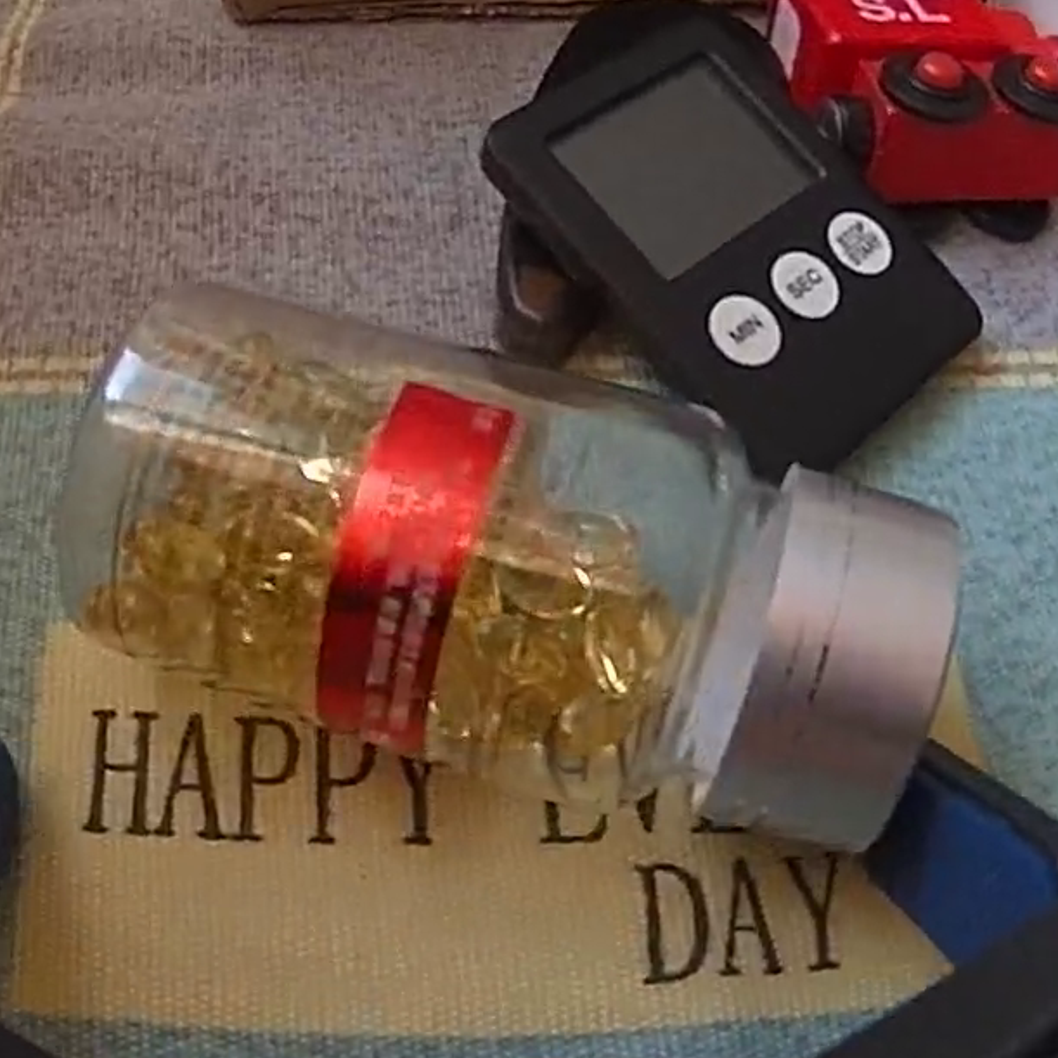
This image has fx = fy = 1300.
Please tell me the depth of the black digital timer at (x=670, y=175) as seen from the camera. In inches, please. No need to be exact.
7in

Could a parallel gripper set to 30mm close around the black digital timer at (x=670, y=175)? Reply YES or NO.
NO

